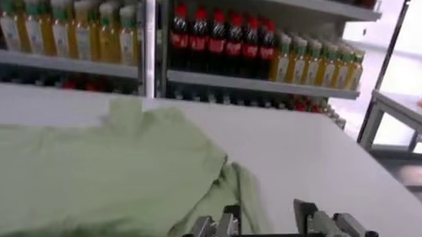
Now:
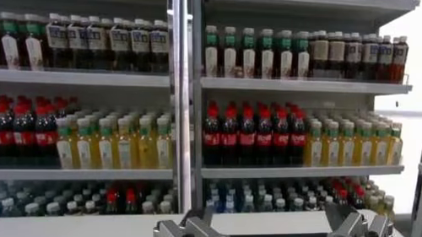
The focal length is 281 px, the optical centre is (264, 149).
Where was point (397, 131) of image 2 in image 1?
[360, 59]
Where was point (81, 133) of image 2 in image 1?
[29, 13]
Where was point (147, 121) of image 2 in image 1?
[108, 9]
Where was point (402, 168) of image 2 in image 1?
[357, 94]
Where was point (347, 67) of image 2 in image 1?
out of view
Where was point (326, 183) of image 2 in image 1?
[288, 103]
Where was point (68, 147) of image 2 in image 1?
[15, 26]
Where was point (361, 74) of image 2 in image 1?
out of view
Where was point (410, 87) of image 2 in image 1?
[380, 15]
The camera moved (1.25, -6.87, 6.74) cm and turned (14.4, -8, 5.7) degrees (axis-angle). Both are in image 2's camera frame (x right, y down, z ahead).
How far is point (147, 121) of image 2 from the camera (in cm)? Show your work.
In image 1: (108, 9)
Lens distortion: small
With the camera's turn undone = (108, 9) rotated by (-14.4, 8, -5.7) degrees = (158, 106)
Shift in y = 106 - 121 = -15 px
Pixels from centre = 106 - 149 = -43 px
Depth = (focal length * move down - pixels from centre * move ahead) / shift = (281 * (-6.87) - (-43) * 6.74) / (-15) = (-1930.47 - (-289.82)) / (-15) = -1640.65 / (-15) = 109.4 cm
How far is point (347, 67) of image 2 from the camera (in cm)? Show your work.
In image 1: out of view, so can't triangulate
Estimated depth: about 116.8 cm
